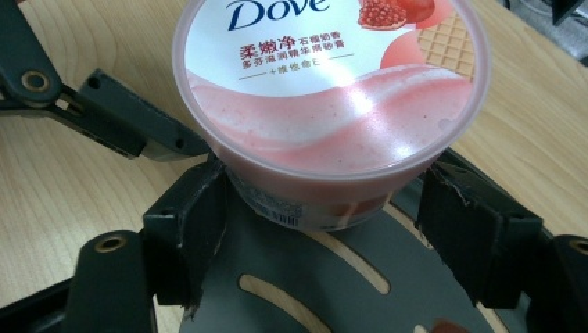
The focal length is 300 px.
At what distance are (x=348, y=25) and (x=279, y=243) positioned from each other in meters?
0.116

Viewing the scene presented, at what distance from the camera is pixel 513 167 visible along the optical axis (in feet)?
0.697

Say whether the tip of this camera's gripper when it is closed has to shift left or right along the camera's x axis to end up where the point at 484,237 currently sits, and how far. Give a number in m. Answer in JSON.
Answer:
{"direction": "right", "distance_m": 0.037}

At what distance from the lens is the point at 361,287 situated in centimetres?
16.2

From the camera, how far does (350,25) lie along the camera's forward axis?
9.3cm

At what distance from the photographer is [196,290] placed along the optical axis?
73 millimetres

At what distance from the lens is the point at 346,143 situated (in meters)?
0.065

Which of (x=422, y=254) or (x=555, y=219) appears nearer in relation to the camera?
(x=422, y=254)

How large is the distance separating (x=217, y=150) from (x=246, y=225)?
0.330 ft

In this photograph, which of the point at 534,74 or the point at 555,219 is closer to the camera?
the point at 555,219

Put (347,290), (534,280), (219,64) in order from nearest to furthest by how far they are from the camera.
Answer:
1. (534,280)
2. (219,64)
3. (347,290)

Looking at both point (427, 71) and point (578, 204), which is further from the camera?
point (578, 204)

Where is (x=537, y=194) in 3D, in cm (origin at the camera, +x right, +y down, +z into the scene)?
(16.7, 2.0, 20.4)

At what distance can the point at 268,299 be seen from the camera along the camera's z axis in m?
0.154

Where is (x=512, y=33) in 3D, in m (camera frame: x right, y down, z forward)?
(0.208, -0.126, 0.285)

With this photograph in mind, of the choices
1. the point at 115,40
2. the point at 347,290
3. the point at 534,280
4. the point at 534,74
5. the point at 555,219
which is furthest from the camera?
the point at 534,74

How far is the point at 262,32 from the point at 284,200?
0.052 metres

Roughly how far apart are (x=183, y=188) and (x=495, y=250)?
3.01 inches

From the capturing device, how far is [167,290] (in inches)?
2.73

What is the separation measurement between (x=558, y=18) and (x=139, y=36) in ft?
5.084

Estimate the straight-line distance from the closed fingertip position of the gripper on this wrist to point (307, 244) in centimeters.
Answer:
6.7

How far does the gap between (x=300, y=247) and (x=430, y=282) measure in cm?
7.5

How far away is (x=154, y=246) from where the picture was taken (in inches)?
2.61

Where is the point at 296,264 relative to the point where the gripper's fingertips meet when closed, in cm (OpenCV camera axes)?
(-0.7, 4.7, 5.0)

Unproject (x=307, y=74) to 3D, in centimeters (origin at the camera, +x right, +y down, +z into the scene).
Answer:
(0.3, -2.2, 7.1)

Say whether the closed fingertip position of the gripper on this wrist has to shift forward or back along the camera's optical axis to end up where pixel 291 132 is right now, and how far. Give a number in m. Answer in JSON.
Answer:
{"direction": "back", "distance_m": 0.046}

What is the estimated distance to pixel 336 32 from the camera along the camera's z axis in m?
0.092
